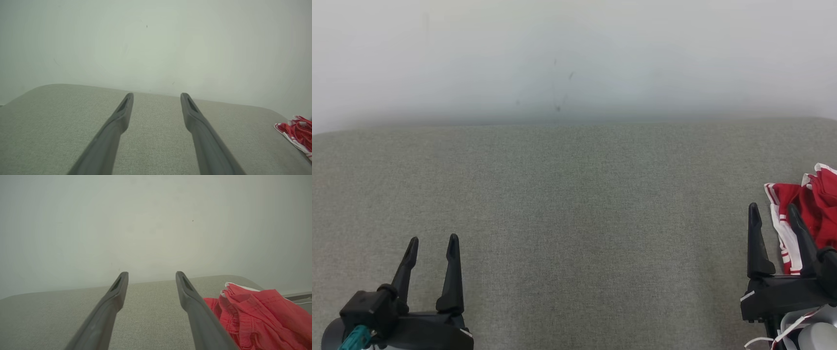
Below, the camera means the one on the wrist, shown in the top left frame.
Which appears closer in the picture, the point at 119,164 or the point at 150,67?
the point at 119,164

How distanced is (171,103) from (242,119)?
249mm

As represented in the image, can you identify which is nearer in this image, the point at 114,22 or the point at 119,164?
the point at 119,164

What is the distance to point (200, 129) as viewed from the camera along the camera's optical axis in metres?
0.069

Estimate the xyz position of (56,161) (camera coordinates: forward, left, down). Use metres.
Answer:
(0.188, 0.166, 0.131)

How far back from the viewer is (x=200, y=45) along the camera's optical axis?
1.823ft

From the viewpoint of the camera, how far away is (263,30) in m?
0.545

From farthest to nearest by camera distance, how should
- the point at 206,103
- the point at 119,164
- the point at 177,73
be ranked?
the point at 177,73 > the point at 206,103 > the point at 119,164

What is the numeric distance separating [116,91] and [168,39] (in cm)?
32.1

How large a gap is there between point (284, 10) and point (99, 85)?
0.964m

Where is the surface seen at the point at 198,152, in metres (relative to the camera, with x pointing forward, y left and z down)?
(0.065, -0.024, 0.038)

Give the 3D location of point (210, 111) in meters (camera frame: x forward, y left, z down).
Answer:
(0.410, -0.193, 0.095)

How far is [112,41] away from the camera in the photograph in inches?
20.56

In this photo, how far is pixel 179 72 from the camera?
1.979ft

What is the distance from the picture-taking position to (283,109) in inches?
30.24

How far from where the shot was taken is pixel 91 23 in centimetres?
48.7

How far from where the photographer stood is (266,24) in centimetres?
53.4

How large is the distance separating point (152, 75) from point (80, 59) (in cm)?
34.2

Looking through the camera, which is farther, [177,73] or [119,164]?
[177,73]

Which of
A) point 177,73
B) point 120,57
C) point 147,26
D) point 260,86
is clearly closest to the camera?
point 147,26

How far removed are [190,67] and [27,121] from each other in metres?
0.604

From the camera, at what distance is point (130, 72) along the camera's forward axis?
1.917 feet

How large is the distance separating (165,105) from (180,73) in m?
0.265
